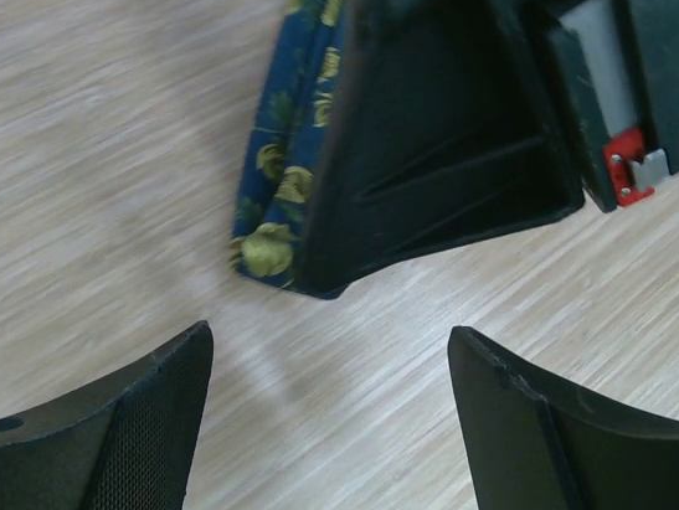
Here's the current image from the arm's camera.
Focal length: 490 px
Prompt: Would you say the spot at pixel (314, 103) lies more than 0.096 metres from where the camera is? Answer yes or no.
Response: Yes

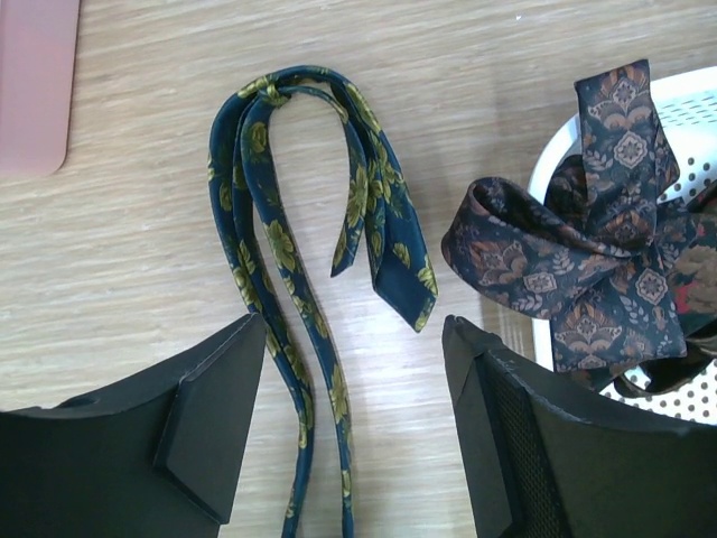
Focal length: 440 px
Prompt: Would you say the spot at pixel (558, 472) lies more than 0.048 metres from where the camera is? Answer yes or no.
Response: Yes

